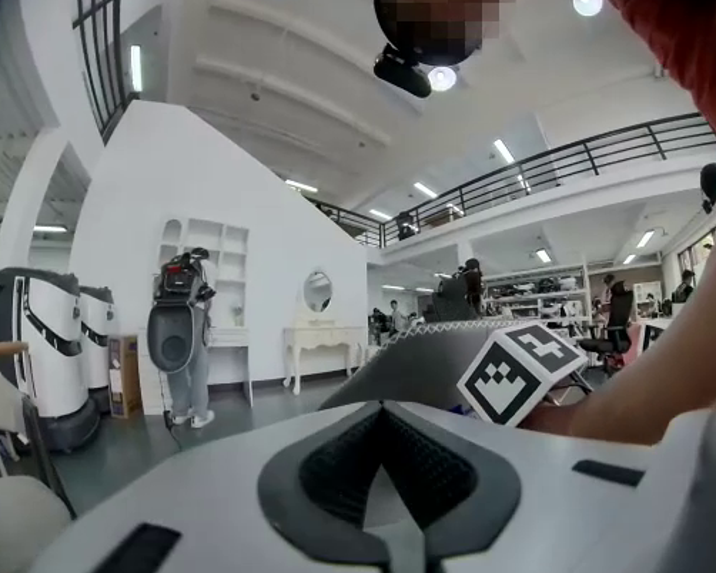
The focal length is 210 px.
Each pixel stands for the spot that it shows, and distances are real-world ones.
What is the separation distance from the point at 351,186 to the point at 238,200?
213.12 inches

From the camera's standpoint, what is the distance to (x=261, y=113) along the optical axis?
4.417 meters

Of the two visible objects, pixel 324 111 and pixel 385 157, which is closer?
pixel 324 111

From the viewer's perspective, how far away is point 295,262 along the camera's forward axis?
2.801m

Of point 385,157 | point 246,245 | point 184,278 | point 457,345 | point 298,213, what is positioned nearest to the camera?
point 457,345

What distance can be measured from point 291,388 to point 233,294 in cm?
128.1

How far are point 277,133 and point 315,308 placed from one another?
517.6 cm

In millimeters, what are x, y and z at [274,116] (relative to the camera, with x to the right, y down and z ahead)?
(-2182, -4312, 4540)

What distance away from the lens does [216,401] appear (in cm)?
182.3

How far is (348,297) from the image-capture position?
327.8 centimetres

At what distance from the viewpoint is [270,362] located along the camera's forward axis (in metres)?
2.425

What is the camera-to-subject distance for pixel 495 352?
15.6 cm

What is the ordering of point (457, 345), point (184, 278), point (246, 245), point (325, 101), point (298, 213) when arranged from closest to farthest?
point (457, 345) < point (184, 278) < point (246, 245) < point (298, 213) < point (325, 101)

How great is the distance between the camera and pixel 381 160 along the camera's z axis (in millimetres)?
6002

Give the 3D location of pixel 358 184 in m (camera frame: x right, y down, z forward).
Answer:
(-0.013, -3.449, 6.908)

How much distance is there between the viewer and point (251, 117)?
4.486m

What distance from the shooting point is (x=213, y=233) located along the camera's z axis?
2152 mm

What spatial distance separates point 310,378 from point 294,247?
175.7 cm

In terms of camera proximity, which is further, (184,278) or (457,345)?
(184,278)

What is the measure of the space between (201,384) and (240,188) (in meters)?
2.236

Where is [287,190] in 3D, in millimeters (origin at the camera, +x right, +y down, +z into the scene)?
(-1006, -1356, 2862)

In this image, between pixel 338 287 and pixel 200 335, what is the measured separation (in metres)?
2.072

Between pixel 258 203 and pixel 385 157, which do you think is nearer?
pixel 258 203
